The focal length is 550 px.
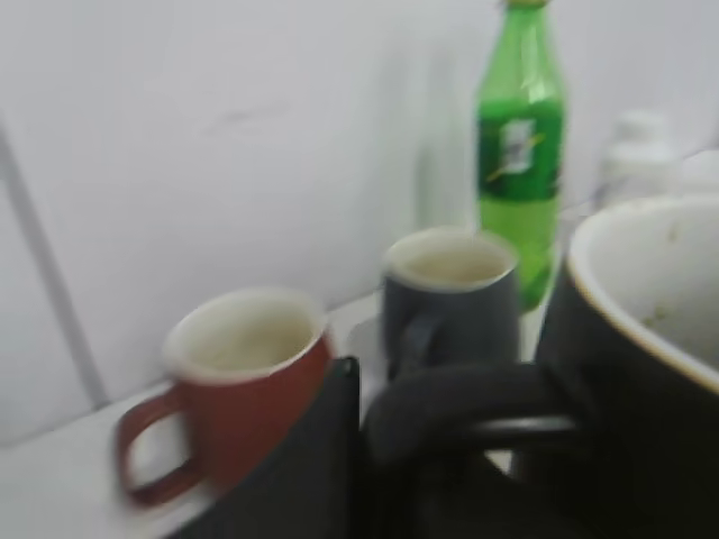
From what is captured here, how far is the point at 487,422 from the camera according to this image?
6.9cm

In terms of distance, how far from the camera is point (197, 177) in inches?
13.92

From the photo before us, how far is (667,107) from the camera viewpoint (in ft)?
2.163

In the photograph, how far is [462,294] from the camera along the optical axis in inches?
12.04

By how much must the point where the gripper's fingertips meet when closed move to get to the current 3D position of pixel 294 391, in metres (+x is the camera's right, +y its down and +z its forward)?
(-0.033, 0.035, 0.139)

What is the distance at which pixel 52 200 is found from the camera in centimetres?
30.9

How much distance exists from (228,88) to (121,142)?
0.072 meters

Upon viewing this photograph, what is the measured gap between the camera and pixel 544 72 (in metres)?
0.360

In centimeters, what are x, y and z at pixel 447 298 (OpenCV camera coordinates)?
(4.9, 2.6, 30.6)

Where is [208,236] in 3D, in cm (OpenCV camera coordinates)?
(-10.2, -0.9, 37.1)

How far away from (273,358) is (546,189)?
0.216 m

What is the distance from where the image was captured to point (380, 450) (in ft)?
0.241

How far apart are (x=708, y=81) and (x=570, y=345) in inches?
30.70

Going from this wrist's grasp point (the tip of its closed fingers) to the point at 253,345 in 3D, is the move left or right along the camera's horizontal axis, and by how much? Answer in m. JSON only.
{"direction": "left", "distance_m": 0.063}

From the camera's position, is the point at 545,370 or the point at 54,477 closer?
the point at 545,370

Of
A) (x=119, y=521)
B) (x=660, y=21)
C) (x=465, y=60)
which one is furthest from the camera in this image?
(x=660, y=21)

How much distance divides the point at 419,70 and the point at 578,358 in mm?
387

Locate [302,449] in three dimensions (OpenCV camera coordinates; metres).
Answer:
(-0.008, 0.029, 0.081)

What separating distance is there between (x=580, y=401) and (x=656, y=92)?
0.671 m

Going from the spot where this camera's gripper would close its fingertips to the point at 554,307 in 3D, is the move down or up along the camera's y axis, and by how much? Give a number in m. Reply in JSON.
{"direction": "up", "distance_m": 0.023}

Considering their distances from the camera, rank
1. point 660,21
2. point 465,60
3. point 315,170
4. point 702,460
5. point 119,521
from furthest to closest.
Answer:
point 660,21 > point 465,60 > point 315,170 > point 119,521 > point 702,460

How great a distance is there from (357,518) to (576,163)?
1.855 ft

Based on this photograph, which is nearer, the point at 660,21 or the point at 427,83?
the point at 427,83

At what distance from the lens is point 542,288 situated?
42.6 centimetres

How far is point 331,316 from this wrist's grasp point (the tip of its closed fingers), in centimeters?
32.7

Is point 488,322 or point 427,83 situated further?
point 427,83

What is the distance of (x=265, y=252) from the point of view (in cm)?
40.2
